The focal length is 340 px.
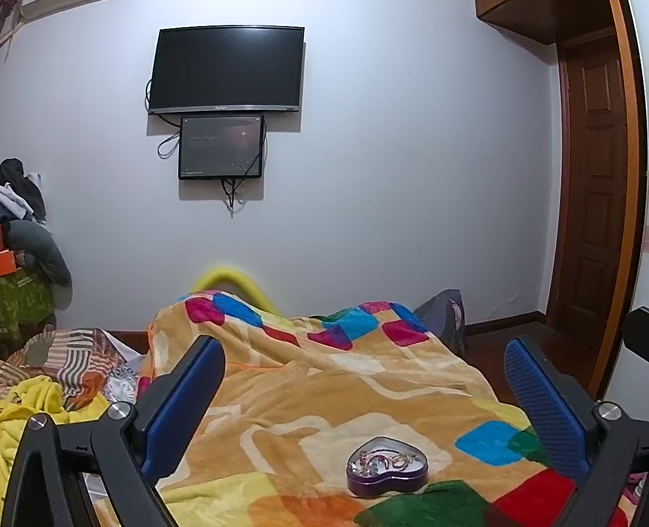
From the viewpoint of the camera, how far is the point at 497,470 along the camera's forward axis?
0.34 meters

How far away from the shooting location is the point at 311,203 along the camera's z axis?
1610 millimetres

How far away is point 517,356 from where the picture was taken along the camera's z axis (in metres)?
0.10

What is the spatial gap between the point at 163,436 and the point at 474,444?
0.47 meters

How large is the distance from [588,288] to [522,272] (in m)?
0.48

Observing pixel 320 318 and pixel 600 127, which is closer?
pixel 320 318

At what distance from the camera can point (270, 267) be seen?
164.3cm

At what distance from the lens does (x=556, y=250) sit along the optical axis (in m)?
1.91

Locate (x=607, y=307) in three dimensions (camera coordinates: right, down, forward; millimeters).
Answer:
(1639, 295, 1478)

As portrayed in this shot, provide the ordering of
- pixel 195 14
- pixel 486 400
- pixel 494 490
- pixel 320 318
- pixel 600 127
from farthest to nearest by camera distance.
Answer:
pixel 600 127
pixel 195 14
pixel 320 318
pixel 486 400
pixel 494 490

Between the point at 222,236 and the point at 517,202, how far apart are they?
1.73 metres

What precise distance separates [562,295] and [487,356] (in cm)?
72.7

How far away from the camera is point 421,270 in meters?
1.81

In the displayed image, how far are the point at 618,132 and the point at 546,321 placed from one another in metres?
1.38

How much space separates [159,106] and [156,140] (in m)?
0.17

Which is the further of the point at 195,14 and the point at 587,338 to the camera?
the point at 587,338

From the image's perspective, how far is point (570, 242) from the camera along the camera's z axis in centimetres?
177.8

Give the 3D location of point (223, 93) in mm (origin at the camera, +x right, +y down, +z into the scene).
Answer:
(-472, -741, 1342)

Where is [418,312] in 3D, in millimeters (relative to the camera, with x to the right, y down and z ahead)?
(489, 261, 1739)

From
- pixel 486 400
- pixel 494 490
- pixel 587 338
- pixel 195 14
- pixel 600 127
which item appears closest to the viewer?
pixel 494 490

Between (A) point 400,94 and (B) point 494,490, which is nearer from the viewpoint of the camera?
(B) point 494,490

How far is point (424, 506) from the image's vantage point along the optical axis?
0.31 metres

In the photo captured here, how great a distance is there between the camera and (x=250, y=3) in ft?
4.28
